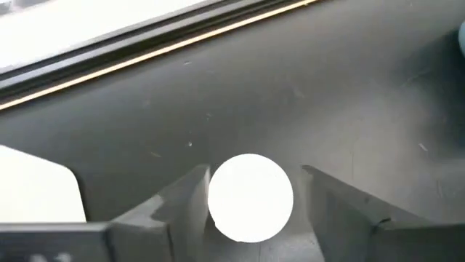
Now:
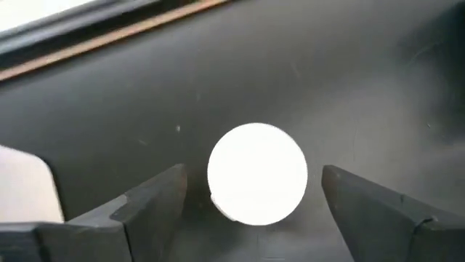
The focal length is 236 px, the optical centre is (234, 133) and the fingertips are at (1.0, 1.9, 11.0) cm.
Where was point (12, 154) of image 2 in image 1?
[45, 164]
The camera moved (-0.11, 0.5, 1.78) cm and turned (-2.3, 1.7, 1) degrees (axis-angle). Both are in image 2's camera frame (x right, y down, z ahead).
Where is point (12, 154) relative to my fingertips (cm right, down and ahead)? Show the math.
In image 1: (45, 164)
Lens distortion: small
With the camera's turn undone = (45, 164) rotated by (2.3, -1.7, -1) degrees = (35, 158)
Shift in x = 35 - 12 = 23 px
Pixels from centre = 35 - 234 = -199 px
Depth = (focal length * move right - pixels from centre * move ahead) / shift = (236 * (-0.11) - (-199) * 1.78) / 23 = (-25.96 - (-354.22)) / 23 = 328.26 / 23 = 14.3 cm
Right of the camera: about -13.6 cm
Down from the camera: about 1.3 cm
Offset = (right, down, depth) - fingertips = (-13.6, 1.3, 14.3) - (1.0, 1.9, 11.0) = (-14.6, -0.6, 3.3) cm
Would closing now pinch that exact spot? no
